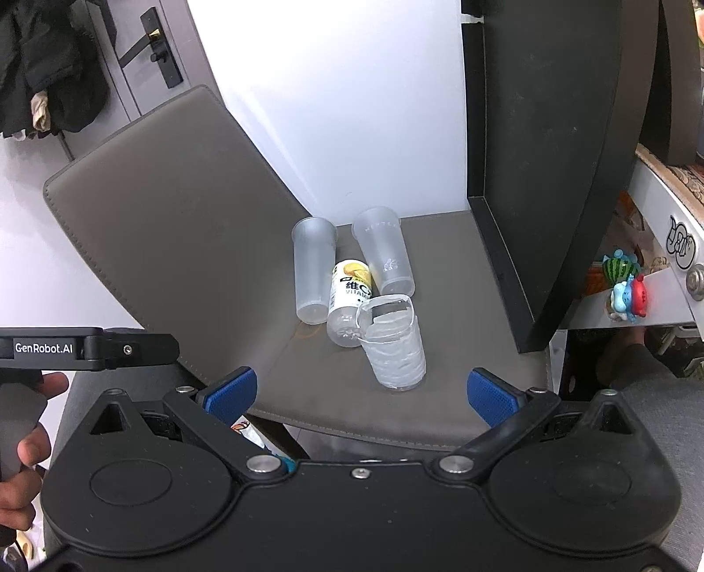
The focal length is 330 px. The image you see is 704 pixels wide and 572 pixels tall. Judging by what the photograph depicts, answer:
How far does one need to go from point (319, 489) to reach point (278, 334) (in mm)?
465

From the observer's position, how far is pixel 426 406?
1.181 ft

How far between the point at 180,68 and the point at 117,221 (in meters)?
0.426

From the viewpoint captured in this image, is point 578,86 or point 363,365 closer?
point 578,86

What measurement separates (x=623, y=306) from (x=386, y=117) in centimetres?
48.8

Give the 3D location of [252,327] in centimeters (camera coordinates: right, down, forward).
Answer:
(-16.7, 5.4, 48.6)

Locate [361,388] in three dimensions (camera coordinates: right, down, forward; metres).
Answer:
(0.000, 0.121, 0.402)

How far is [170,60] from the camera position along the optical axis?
478 millimetres

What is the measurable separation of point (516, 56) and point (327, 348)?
473 millimetres

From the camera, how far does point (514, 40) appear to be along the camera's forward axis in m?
0.283

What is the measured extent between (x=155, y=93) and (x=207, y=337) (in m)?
0.607

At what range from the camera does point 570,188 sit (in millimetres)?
265

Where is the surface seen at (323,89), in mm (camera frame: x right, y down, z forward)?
(-68, -364, 507)

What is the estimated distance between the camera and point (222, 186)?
1.600 feet

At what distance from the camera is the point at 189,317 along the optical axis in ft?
1.321

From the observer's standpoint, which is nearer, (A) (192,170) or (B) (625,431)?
(B) (625,431)

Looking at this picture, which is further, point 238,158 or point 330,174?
point 330,174

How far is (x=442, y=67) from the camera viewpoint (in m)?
0.432

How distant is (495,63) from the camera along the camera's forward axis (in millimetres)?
364

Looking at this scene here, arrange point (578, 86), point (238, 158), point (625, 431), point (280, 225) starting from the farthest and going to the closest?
1. point (280, 225)
2. point (238, 158)
3. point (578, 86)
4. point (625, 431)

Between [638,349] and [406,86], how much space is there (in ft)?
1.938

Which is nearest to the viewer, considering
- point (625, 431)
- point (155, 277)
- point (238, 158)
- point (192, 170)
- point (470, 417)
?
point (625, 431)

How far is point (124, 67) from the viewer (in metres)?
0.496
